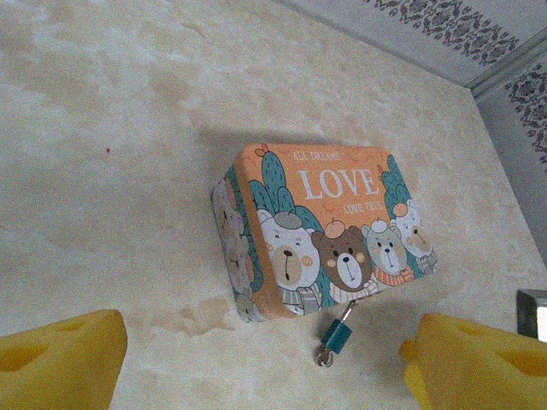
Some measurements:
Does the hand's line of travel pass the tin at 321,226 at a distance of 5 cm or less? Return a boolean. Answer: False
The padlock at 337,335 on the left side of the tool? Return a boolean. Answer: False
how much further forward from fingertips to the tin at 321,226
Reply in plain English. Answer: Ignoring sideways offset, the tin at 321,226 is ahead of the fingertips along the approach axis by 15.2 cm.
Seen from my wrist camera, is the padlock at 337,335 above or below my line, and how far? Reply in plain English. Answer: In the gripper's frame, the padlock at 337,335 sits relative to its pointing line, up or down, at 15.3 cm down.
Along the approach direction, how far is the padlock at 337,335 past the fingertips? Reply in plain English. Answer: The approach-axis offset between the TCP and the padlock at 337,335 is 14.2 cm.
